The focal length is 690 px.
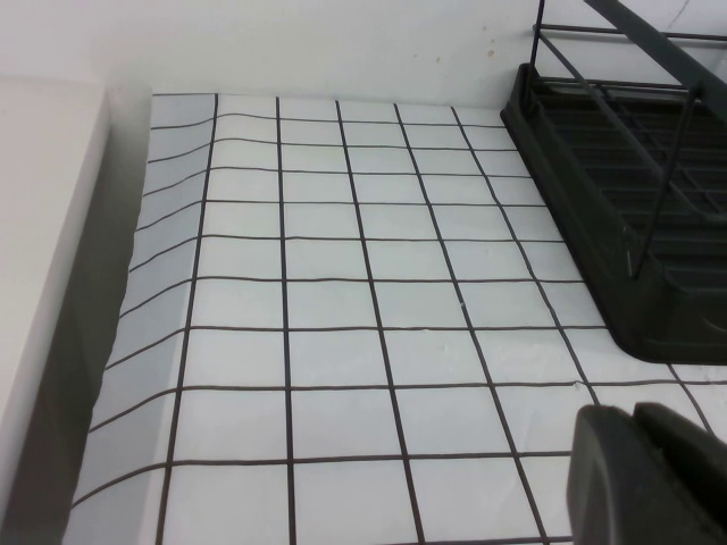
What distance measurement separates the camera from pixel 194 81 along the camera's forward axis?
0.537 meters

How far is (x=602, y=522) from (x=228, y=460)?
0.204 meters

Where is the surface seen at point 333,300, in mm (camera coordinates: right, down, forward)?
(-17, 11, 362)

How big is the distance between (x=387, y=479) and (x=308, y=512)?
0.035 meters

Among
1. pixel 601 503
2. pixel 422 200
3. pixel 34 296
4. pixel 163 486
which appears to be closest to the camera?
pixel 601 503

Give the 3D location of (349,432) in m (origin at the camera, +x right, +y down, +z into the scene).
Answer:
(-0.007, 0.065, 0.295)

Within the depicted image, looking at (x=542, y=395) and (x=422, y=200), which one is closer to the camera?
(x=542, y=395)

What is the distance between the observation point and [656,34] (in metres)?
0.328

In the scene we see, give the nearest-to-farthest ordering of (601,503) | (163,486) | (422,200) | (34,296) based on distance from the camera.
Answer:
1. (601,503)
2. (163,486)
3. (34,296)
4. (422,200)

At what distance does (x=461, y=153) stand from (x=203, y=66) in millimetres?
208

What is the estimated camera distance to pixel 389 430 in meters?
0.298

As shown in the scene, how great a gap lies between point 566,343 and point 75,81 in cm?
40.7

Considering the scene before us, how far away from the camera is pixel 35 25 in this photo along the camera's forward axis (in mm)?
498

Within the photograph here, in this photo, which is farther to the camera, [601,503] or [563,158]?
[563,158]

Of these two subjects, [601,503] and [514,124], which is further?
[514,124]

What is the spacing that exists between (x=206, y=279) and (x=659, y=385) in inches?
9.23

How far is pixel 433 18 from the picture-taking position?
531 mm

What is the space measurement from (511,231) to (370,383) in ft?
0.549

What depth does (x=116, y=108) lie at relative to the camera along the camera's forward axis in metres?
0.542

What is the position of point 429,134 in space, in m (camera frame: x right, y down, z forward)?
(0.049, -0.111, 0.531)

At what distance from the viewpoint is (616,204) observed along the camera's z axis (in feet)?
1.500

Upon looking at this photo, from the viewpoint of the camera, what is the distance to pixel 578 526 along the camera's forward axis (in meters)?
0.112

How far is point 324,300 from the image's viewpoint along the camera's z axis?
0.361 m
